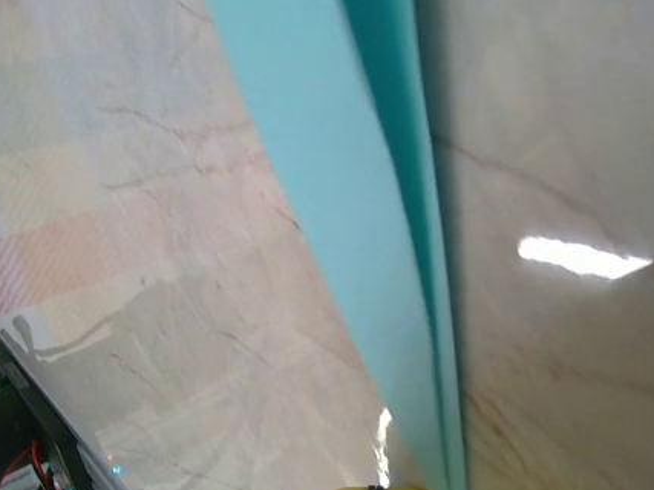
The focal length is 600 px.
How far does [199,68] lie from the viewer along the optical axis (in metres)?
0.095

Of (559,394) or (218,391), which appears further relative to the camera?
(218,391)

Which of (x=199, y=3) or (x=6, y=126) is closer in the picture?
(x=199, y=3)

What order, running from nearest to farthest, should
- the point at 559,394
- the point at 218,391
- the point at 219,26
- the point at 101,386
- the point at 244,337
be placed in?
the point at 559,394
the point at 219,26
the point at 244,337
the point at 218,391
the point at 101,386

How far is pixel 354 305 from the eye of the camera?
7.9 centimetres

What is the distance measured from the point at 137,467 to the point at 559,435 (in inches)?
8.75

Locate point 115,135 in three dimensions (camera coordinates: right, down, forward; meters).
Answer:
(-0.044, -0.023, 0.132)

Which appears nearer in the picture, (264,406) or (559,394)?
(559,394)

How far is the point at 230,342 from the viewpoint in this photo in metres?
0.122

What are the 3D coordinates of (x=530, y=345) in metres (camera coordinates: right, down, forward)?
(0.021, 0.010, 0.060)

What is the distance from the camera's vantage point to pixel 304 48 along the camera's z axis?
7.0 centimetres

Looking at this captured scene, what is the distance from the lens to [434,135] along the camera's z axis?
0.203 feet

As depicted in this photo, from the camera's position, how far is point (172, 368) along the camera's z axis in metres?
0.159

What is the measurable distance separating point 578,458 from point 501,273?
0.070ft

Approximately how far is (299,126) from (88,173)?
0.098 meters

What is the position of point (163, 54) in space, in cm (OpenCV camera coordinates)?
(-2.6, -3.1, 10.2)

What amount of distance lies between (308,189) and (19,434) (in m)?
0.411

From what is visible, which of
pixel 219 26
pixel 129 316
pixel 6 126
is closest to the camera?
pixel 219 26

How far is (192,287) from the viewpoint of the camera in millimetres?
128

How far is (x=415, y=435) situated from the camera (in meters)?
0.078

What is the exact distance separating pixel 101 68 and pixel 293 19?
0.227 feet

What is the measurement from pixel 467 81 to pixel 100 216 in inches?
4.99

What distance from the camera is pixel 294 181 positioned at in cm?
8.1
